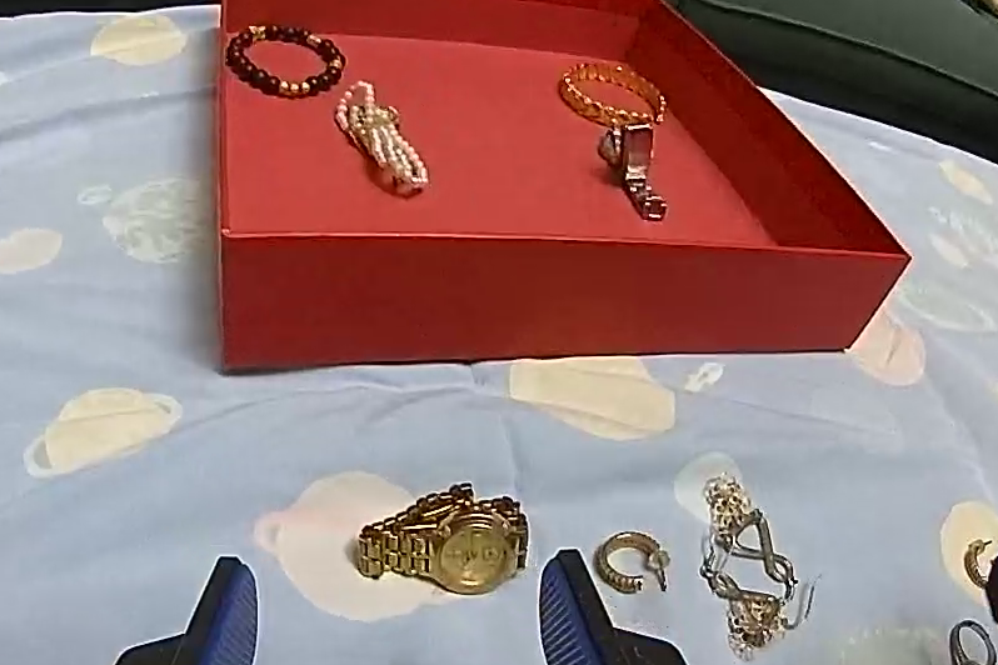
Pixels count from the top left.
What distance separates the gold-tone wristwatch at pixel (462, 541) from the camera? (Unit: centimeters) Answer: It's 19.2 centimeters away.
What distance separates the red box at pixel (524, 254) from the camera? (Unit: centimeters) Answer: It's 20.4 centimeters away.
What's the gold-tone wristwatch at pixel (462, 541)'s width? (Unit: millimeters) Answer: Just about 26 millimeters.
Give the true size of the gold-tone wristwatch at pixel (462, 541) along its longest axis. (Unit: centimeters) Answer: 4.0 centimeters end to end.
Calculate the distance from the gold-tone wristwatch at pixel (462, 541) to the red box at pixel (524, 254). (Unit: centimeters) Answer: Straight line: 7.7 centimeters.
